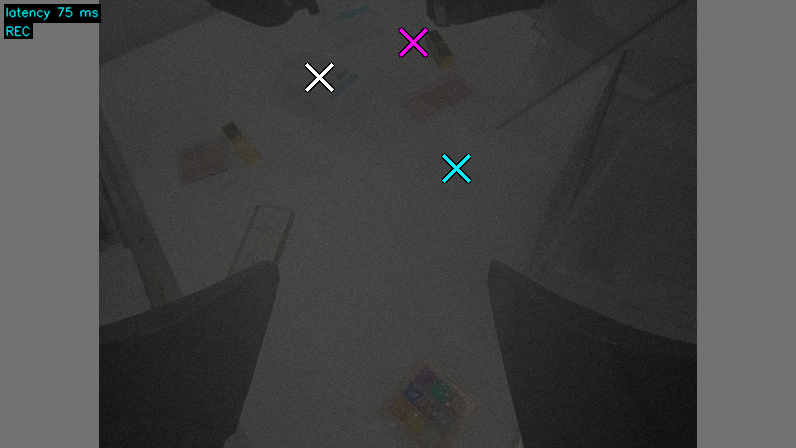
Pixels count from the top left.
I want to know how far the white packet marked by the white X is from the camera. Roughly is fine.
55 cm

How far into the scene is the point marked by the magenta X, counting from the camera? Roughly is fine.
63 cm

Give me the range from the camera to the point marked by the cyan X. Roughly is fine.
50 cm

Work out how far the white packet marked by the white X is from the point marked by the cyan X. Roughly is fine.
25 cm

